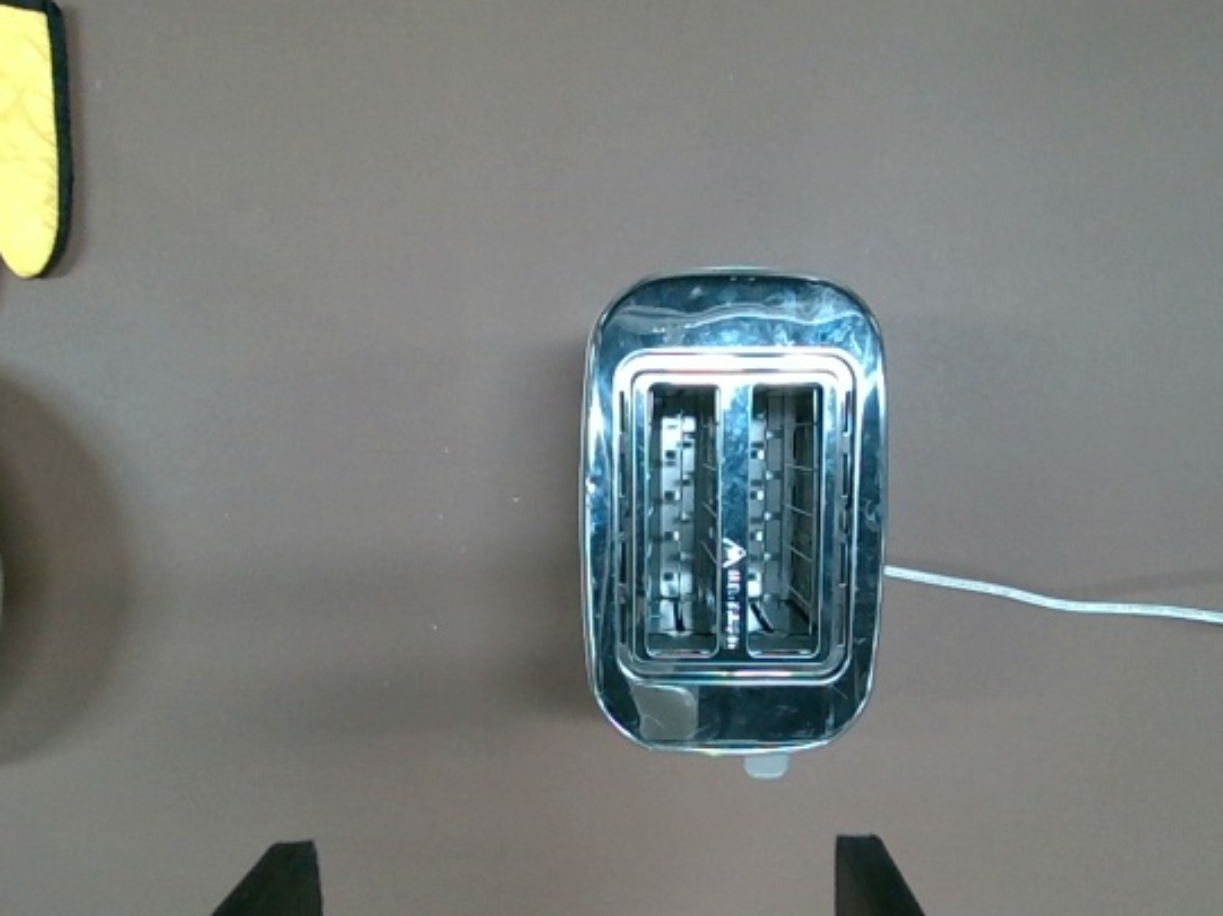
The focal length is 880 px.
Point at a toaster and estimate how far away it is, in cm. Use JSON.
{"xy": [735, 537], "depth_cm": 44.2}
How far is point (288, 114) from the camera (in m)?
0.594
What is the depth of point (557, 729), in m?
0.642
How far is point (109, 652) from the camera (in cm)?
64.1
